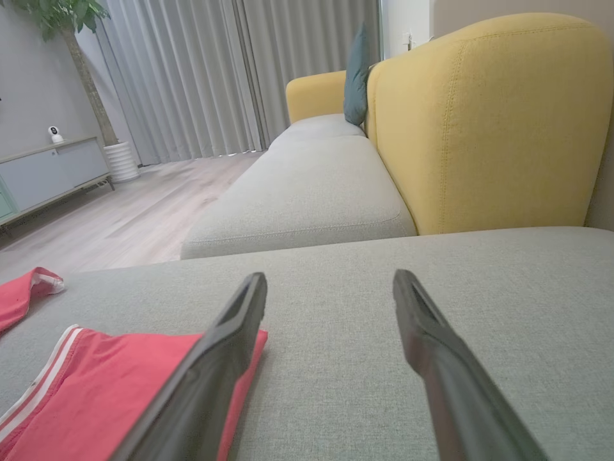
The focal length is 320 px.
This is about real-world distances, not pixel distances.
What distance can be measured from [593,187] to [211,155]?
13.009ft

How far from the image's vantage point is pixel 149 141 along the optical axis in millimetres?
4038

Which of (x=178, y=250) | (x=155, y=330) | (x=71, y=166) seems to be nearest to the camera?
(x=155, y=330)

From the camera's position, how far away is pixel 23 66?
2716 mm

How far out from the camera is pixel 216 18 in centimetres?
344.2

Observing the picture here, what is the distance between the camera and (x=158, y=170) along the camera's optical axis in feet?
12.174

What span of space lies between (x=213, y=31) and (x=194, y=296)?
12.609ft

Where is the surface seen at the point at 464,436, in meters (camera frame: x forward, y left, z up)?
(0.055, -0.030, -0.039)

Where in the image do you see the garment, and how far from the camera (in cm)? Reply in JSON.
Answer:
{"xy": [120, 391], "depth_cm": 26.4}

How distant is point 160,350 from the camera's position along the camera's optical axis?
300 mm

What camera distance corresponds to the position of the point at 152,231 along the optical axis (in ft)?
6.132

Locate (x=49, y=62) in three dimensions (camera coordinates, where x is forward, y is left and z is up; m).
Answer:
(2.970, 2.308, 1.505)

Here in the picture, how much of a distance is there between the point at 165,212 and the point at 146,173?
1.779 metres

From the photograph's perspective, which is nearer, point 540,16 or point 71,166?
point 540,16

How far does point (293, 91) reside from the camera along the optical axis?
284.4 centimetres

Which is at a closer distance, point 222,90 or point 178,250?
point 178,250

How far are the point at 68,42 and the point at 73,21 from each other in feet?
0.611

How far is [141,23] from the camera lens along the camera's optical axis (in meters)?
3.533
